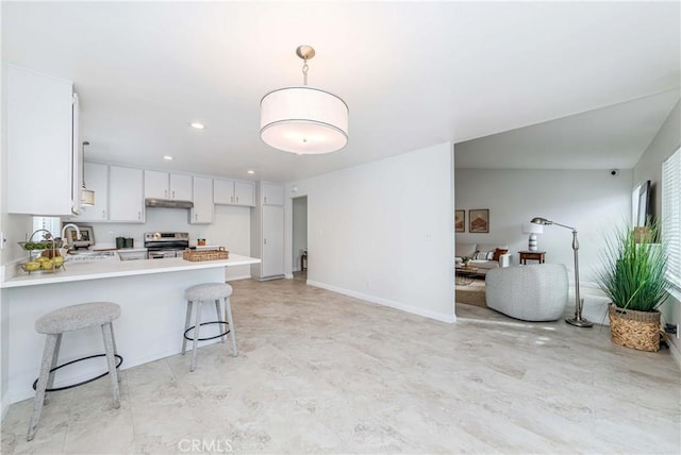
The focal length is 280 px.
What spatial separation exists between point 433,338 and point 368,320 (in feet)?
2.91

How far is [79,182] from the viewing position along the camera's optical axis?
8.38ft

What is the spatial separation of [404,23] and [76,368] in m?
3.35

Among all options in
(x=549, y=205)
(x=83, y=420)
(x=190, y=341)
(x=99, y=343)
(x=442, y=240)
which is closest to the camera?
(x=83, y=420)

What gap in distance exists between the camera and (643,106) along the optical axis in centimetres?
298

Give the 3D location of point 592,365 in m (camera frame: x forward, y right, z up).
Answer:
(2.45, 2.21, -1.21)

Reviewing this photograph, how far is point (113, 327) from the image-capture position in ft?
7.73

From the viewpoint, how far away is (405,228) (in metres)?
4.17

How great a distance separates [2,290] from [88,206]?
3184 millimetres

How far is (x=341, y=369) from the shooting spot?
240cm

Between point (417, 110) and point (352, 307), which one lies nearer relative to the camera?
point (417, 110)

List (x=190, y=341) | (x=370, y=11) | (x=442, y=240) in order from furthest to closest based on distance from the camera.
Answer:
(x=442, y=240)
(x=190, y=341)
(x=370, y=11)

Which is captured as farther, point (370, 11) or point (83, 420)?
point (83, 420)

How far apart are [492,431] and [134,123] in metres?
4.14

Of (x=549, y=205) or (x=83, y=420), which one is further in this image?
(x=549, y=205)

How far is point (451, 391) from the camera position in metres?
2.07

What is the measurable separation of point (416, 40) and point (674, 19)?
1.35 metres

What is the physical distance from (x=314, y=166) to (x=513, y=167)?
16.2 feet

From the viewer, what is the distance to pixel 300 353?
2701 millimetres

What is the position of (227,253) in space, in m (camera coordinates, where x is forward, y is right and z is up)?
(2.88, -1.17, -0.27)

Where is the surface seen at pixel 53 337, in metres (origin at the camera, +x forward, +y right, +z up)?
(1.75, -1.80, -0.69)

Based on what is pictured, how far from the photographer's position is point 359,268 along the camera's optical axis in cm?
489

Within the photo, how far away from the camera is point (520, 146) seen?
482 centimetres
